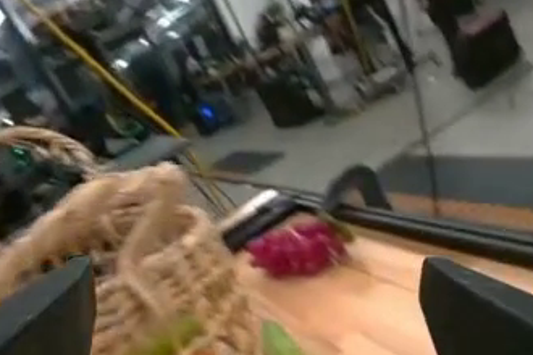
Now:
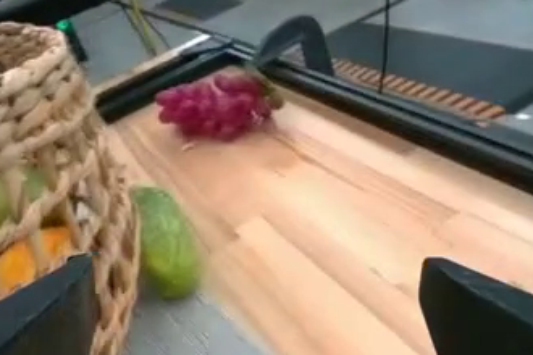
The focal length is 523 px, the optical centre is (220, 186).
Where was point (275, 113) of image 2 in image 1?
[348, 247]
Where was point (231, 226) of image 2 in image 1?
[333, 343]
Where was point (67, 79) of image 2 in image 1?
[215, 239]
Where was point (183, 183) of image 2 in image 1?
[281, 314]
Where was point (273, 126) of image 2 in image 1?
[348, 258]
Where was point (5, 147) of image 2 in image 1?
[192, 285]
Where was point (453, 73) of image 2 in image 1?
[505, 189]
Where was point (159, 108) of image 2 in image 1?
[247, 256]
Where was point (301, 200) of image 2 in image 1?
[386, 314]
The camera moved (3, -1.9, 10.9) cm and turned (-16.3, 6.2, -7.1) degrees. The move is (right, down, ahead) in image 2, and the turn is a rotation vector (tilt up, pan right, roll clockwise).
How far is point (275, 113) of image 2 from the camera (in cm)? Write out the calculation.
Same point in image 1: (348, 247)
Lens distortion: small
With the camera's turn undone = (348, 247) rotated by (16.3, -6.2, 7.1) degrees = (290, 109)
Disparity in x = 290 − 275 = 15 px
Pixels from centre = 290 − 220 = 70 px
Depth = (focal length × move right − pixels from centre × move ahead) ÷ disparity = (523 × 3 − 70 × 10.9) ÷ 15 = (1569 − 763) ÷ 15 = 806 ÷ 15 = 53.7 cm
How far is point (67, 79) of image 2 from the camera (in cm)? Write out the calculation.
Same point in image 1: (215, 239)
Lens distortion: small
With the camera's turn undone = (215, 239) rotated by (16.3, -6.2, 7.1) degrees = (160, 84)
Disparity in x = 160 − 67 = 93 px
Pixels from centre = 160 − 220 = -60 px
Depth = (focal length × move right − pixels from centre × move ahead) ÷ disparity = (523 × 3 − (-60) × 10.9) ÷ 93 = (1569 − (-654)) ÷ 93 = 2223 ÷ 93 = 23.9 cm
